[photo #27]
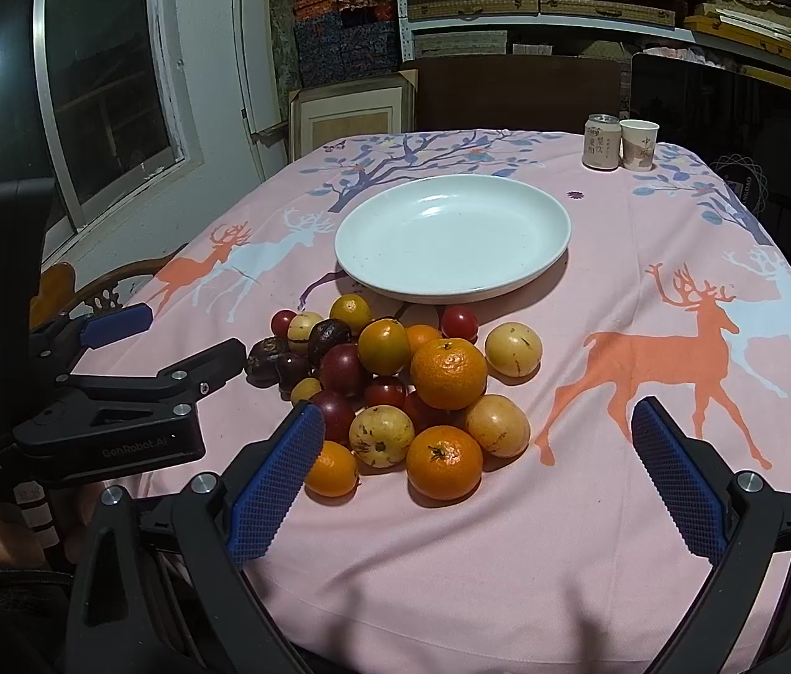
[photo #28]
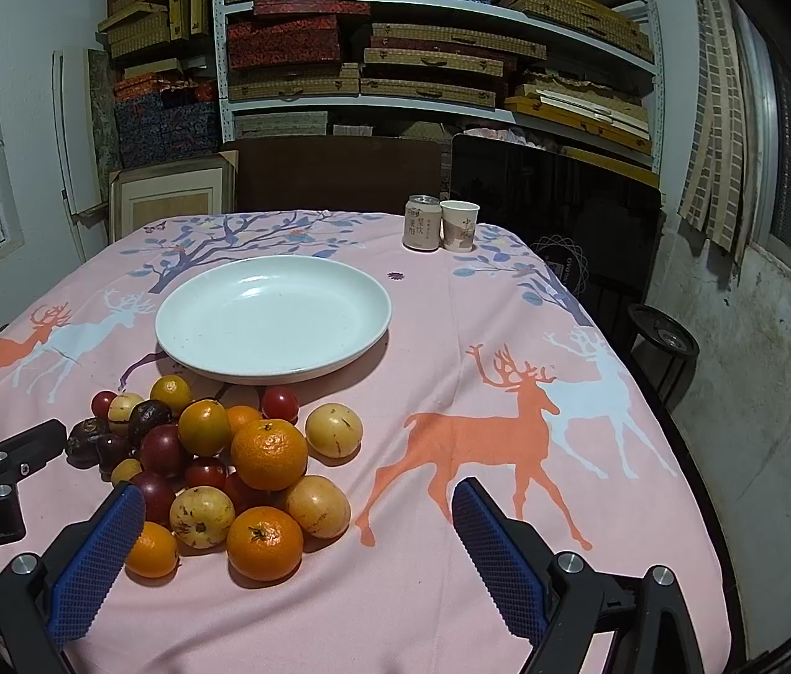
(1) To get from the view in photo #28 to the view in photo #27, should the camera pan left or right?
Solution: left
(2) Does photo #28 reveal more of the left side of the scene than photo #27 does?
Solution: no
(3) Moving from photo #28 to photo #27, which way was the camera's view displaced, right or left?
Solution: left
